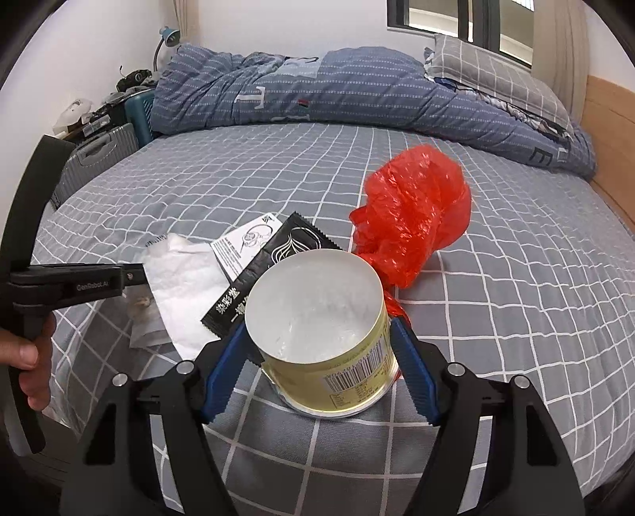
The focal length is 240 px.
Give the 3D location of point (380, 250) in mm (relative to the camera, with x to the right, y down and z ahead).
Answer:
(37, -6, 160)

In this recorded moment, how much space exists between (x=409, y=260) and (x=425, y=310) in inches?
2.94

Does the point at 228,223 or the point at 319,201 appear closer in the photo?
the point at 228,223

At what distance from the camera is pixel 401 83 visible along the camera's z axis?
23.85 inches

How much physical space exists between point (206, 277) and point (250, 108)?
2.626ft

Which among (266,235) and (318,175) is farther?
(318,175)

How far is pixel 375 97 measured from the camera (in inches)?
25.24

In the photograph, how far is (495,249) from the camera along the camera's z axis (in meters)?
0.260

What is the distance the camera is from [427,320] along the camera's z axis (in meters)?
0.193

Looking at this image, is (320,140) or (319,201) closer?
(319,201)

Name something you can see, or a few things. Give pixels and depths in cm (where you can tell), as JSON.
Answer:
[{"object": "yogurt cup", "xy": [322, 314], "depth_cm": 10.3}, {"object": "bed", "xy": [516, 278], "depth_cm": 22.4}, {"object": "black sachet", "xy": [258, 272]}]

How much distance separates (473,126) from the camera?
60.9cm

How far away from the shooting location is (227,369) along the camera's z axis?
0.077 meters

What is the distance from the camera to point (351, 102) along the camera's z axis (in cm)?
66.6

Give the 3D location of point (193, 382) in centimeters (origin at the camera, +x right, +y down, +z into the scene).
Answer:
(-4.3, 4.1, 6.5)

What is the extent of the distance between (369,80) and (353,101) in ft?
0.298

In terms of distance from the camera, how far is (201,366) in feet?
0.237

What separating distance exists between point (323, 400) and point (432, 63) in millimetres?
1026
